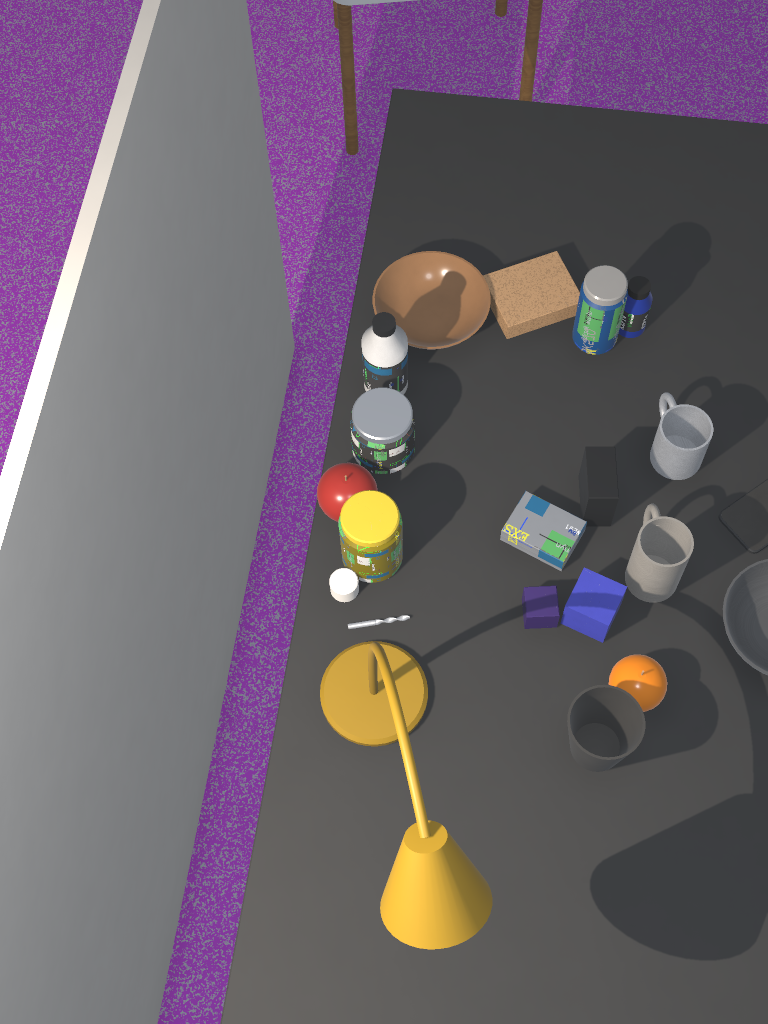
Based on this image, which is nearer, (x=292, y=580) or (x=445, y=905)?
(x=445, y=905)

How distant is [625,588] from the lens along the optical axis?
5.469ft

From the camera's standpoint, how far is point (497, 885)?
5.149 feet

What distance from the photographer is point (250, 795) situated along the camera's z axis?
241.6 cm

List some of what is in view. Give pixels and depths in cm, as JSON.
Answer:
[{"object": "box", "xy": [543, 530], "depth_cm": 173.5}]

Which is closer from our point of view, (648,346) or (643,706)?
(643,706)

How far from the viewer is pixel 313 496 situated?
8.777 ft

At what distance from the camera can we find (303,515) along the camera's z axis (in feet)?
8.719

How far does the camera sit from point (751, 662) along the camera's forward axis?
1.633 meters

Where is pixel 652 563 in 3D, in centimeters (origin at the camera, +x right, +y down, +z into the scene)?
(31.9, 6.1, 162.4)

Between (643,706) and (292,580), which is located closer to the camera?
(643,706)

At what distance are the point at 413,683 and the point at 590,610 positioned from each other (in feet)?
0.760

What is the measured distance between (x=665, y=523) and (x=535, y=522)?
16.9cm

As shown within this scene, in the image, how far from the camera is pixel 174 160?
5.610 feet

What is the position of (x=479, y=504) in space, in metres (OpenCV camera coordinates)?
(0.125, -0.010, 1.785)

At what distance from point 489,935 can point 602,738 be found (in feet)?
0.880

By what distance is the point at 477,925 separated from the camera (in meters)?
1.261

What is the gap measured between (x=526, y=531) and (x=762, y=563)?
0.961 ft
